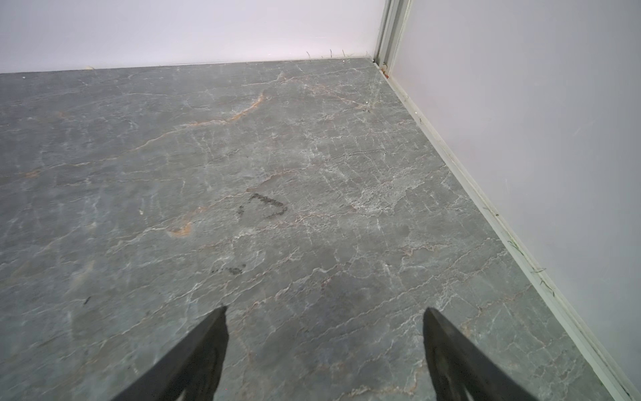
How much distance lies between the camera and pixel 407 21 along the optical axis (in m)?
0.405

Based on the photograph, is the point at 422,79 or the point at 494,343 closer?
the point at 494,343

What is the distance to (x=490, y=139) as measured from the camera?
296 millimetres

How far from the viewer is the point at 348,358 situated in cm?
16.3

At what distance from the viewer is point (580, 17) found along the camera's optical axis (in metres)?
0.202

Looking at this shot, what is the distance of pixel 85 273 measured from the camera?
183 millimetres

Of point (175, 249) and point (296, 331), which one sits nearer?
point (296, 331)

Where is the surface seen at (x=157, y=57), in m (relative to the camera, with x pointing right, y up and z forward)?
(-0.279, 0.212, 0.377)

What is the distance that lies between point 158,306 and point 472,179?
15.39 inches

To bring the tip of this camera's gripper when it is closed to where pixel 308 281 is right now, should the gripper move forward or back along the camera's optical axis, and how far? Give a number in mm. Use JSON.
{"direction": "forward", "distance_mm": 97}

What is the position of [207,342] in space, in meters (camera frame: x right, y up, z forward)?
(-0.042, -0.050, 0.080)

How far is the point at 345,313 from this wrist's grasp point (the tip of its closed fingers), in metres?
0.096

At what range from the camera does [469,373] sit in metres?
0.064

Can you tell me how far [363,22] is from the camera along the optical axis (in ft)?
1.420

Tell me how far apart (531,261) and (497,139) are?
14.4cm

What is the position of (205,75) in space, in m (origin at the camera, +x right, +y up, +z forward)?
(-0.190, 0.176, 0.361)

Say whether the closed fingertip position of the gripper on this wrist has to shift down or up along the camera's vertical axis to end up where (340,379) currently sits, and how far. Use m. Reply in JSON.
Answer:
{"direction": "down", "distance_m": 0.070}

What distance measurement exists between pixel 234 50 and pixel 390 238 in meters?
0.403

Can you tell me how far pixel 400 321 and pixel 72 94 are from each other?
485 mm

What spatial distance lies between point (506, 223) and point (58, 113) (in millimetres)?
588

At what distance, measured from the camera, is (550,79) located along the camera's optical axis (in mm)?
228

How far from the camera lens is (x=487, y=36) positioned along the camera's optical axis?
28.1cm

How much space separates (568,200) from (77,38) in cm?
66.4

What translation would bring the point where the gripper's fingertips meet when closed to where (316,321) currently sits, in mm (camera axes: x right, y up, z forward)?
(-4, -43, 81)

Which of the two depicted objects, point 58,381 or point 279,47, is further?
point 279,47

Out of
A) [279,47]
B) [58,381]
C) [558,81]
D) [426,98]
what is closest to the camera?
[58,381]

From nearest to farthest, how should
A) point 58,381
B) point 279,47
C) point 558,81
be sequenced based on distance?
point 58,381 < point 558,81 < point 279,47
